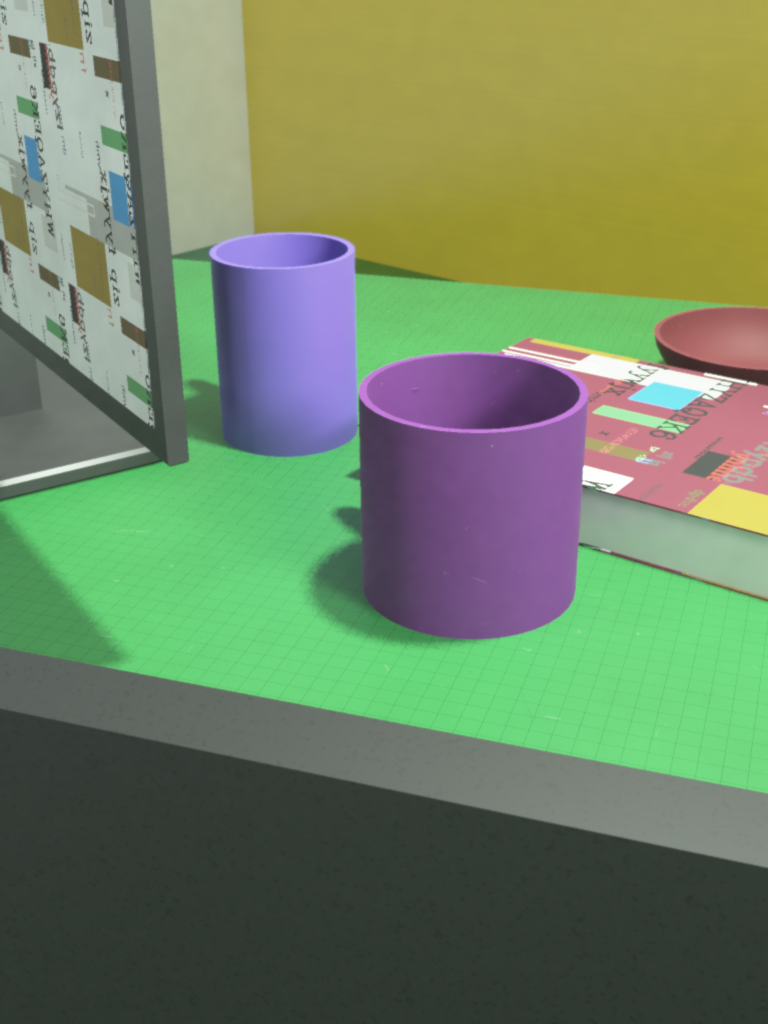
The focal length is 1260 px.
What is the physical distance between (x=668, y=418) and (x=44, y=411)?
326mm

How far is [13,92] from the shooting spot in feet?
1.57

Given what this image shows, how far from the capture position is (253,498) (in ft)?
1.96

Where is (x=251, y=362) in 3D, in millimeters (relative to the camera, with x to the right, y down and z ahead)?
(-65, -74, 622)

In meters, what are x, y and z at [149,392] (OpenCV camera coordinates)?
(-0.081, -0.041, 0.433)

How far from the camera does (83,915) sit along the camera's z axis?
0.897 ft

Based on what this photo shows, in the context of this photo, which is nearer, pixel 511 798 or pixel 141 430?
pixel 511 798

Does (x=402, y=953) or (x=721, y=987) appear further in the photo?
(x=402, y=953)

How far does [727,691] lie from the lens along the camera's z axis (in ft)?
1.47

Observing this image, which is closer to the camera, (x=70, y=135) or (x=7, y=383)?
(x=70, y=135)

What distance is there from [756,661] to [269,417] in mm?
276

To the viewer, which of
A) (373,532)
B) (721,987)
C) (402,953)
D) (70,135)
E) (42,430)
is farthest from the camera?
(42,430)

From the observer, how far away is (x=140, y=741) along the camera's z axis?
0.25 m

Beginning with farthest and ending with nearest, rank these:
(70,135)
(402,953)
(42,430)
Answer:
(42,430), (70,135), (402,953)

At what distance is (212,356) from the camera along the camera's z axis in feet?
2.57

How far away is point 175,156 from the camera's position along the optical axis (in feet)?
15.11

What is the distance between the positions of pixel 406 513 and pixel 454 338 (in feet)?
1.19

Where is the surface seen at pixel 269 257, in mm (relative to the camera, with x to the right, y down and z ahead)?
(-60, -134, 664)

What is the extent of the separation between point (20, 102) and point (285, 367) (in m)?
0.19

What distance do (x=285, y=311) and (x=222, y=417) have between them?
0.08 meters

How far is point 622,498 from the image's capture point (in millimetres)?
530

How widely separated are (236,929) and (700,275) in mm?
3685

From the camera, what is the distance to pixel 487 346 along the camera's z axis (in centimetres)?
79.5
